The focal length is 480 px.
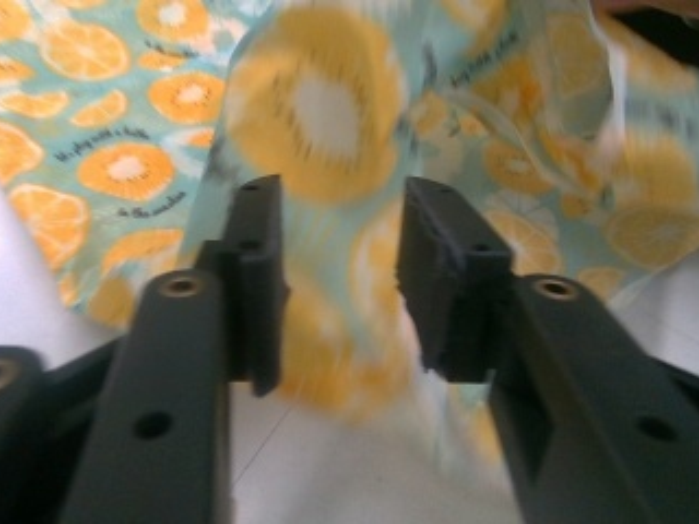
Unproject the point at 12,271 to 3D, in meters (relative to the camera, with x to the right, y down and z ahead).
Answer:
(-0.150, 0.004, 0.198)

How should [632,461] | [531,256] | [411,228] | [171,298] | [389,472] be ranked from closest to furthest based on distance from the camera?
[632,461]
[171,298]
[411,228]
[389,472]
[531,256]

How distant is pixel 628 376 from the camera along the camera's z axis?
6.4cm

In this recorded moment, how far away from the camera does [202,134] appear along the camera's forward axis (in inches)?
10.55

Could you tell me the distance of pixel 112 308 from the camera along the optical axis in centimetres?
19.1

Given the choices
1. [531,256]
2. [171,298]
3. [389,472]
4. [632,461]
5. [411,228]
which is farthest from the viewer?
[531,256]

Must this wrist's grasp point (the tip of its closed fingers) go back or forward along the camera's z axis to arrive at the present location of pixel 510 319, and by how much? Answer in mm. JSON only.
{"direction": "back", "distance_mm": 26}

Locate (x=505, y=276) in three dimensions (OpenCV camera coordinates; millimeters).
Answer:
(27, 3, 86)

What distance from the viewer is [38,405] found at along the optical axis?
58mm

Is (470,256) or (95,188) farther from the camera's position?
(95,188)

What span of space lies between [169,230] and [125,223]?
20 millimetres

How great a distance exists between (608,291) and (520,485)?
0.211 metres

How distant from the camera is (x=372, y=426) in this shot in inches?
7.67

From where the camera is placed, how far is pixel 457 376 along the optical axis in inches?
3.67

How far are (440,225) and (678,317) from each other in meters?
0.234

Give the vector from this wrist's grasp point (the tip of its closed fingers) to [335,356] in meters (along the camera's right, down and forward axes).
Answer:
(-0.002, 0.042, 0.077)

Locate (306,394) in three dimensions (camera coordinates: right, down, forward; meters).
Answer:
(-0.018, 0.054, 0.192)

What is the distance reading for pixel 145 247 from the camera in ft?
0.705

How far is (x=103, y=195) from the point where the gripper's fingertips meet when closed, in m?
0.168

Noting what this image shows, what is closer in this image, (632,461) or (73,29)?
(632,461)

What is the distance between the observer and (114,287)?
193mm

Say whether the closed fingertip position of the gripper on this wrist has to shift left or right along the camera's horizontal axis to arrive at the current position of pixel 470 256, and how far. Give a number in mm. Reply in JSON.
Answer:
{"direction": "right", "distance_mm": 25}

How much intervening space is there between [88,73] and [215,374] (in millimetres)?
286

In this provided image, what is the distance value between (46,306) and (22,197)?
61 millimetres

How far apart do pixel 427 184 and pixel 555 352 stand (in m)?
0.056

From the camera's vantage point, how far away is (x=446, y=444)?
0.195m
